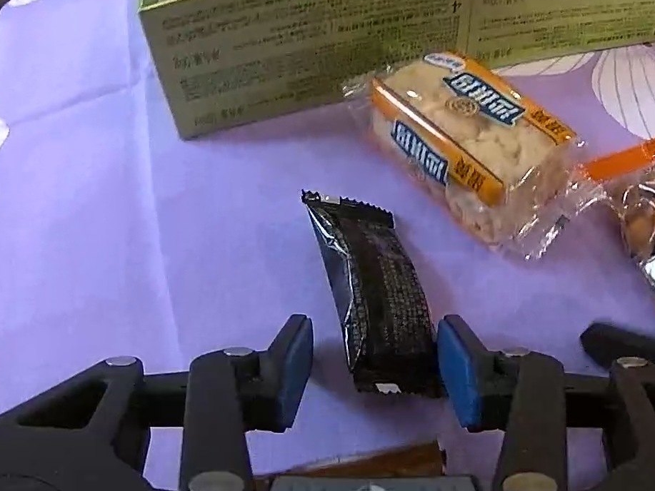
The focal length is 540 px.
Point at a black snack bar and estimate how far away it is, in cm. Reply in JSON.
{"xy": [377, 291], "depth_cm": 15.1}
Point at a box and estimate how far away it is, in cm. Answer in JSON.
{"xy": [415, 27], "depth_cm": 22.4}
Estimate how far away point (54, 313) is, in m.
0.174
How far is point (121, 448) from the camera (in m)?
0.069
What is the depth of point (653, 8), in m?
0.255
